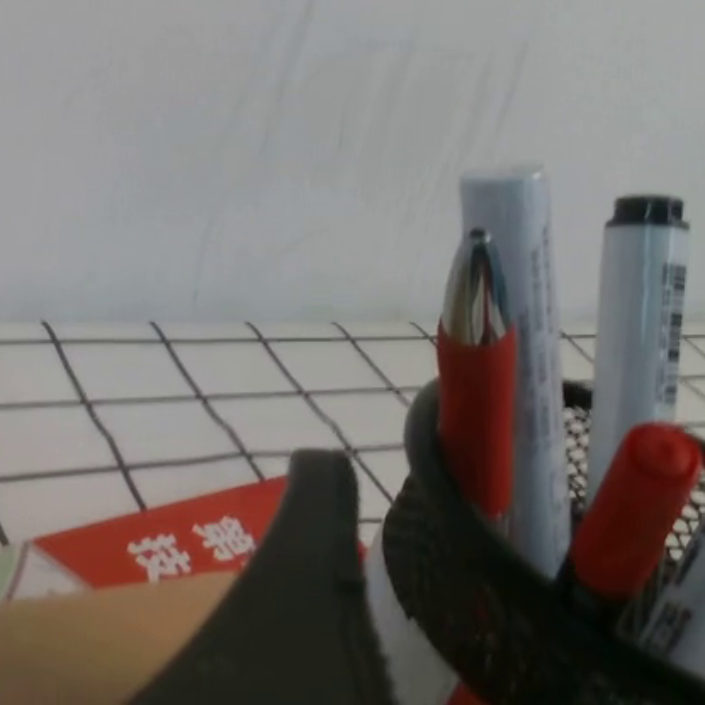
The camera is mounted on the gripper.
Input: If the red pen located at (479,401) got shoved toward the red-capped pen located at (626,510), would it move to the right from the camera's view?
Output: Yes
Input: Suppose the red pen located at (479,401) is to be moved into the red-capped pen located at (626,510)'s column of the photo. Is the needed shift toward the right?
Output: Yes
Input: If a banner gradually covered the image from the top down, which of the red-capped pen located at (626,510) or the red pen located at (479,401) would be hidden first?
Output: The red pen
